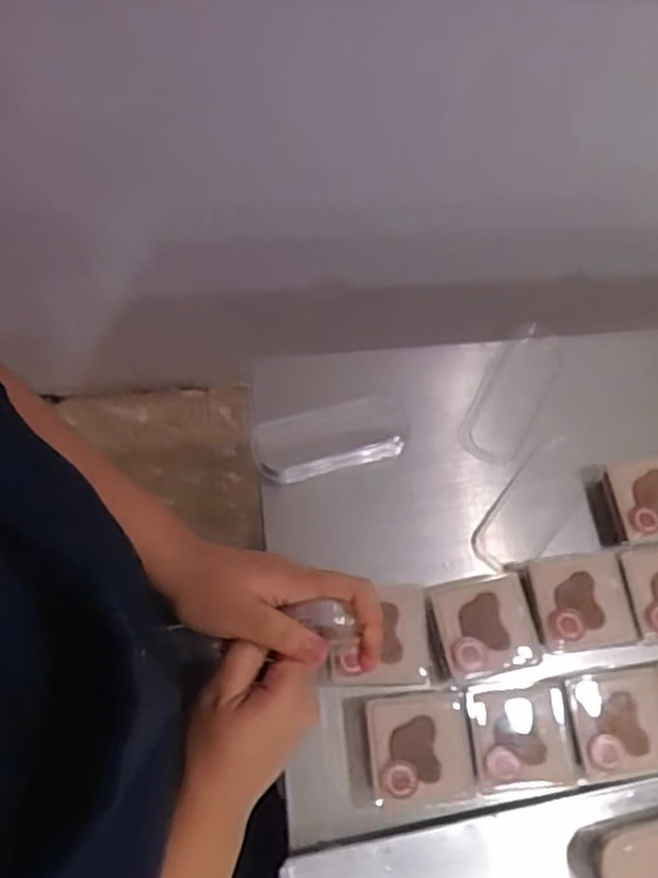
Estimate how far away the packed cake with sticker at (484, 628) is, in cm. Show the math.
Opposite edges: (467, 580), (493, 675)
True size ≈ 9.1 cm
Apparent size = √((493 − 467)² + (675 − 580)²) = 98 px
Focal length ≈ 690 px
Depth = focal length × true size / apparent size = 690 × 9.1 / 98 = 64.1 cm
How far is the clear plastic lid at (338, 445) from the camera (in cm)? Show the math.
Opposite edges: (255, 459), (406, 421)
True size ≈ 15.8 cm
Apparent size = √((406 − 255)² + (459 − 421)²) = 156 px
Depth = focal length × true size / apparent size = 690 × 15.8 / 156 = 69.9 cm
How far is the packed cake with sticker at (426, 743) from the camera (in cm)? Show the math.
Opposite edges: (419, 693), (419, 805)
True size ≈ 9.6 cm
Apparent size = 805 − 693 = 112 px
Depth = focal length × true size / apparent size = 690 × 9.6 / 112 = 59.1 cm
